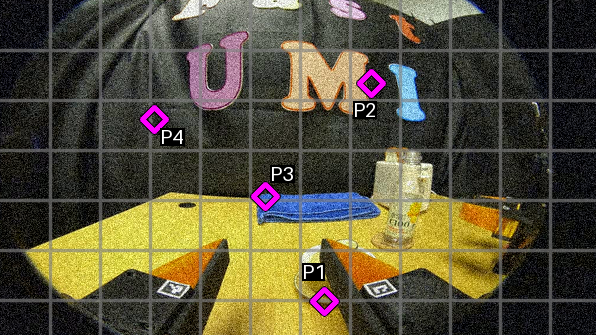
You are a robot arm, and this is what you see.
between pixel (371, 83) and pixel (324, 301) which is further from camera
pixel (371, 83)

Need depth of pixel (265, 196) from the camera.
57.3 centimetres

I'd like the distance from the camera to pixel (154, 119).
50.4 centimetres

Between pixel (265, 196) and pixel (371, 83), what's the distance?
60.4 centimetres

